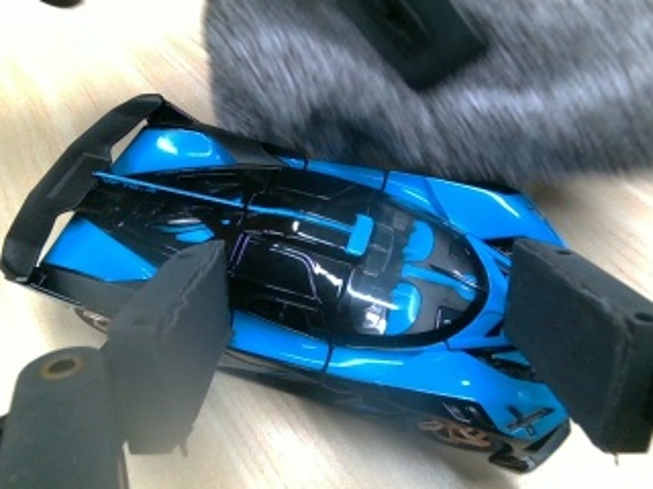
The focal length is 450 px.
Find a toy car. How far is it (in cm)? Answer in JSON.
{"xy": [368, 249], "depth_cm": 10.4}
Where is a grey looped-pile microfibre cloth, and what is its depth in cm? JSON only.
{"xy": [600, 90], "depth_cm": 10.8}
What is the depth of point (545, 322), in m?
0.076
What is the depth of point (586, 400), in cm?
6.5
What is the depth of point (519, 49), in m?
0.112
